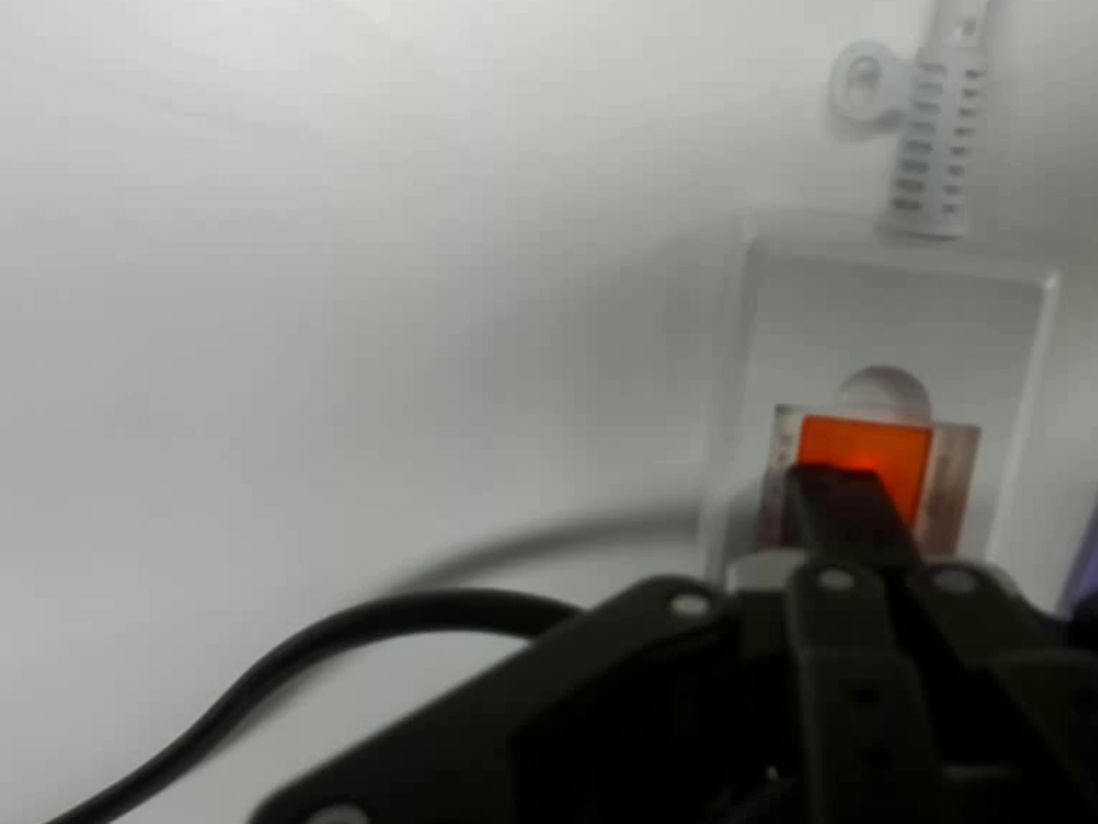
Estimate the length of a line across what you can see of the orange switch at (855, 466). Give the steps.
Actual span ≈ 2.1 cm
Edges: (797, 457), (926, 477)
Span in the image = √((926 − 797)² + (477 − 457)²) = 131 px
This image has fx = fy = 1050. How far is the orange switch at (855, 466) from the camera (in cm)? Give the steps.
Depth = focal length × actual span / span in the image = 1050 × 2.1 / 131 = 16.8 cm
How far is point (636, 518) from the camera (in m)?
0.219
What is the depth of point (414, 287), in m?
0.205
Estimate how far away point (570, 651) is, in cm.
11.2
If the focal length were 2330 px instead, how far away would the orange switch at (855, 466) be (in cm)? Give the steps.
Depth = focal length × actual span / span in the image = 2330 × 2.1 / 131 = 37.4 cm
